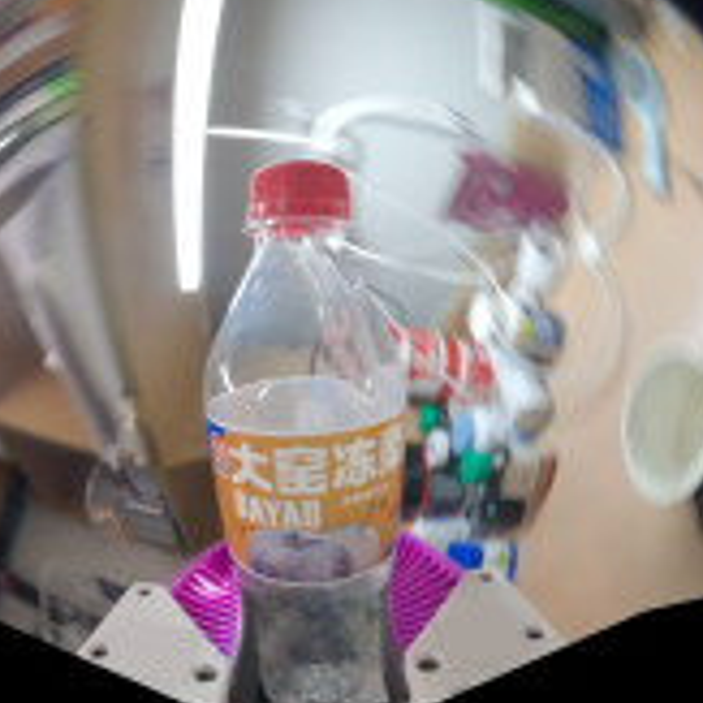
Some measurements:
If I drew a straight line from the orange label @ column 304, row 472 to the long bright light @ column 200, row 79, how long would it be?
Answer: Close to 33.8 centimeters.
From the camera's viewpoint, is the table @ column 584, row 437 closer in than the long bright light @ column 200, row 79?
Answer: no
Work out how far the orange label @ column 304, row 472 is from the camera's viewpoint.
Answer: 8.1 centimeters or so.
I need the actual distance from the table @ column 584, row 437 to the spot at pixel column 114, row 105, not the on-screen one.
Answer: Around 51.9 centimeters, point to point.
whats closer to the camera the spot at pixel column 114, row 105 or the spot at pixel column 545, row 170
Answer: The spot at pixel column 114, row 105 is closest.
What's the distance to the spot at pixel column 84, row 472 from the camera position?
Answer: Looks like 72.1 centimeters.
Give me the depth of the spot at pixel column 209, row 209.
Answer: Estimated at 57.1 centimeters.
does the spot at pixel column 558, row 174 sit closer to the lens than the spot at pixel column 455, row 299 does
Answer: yes
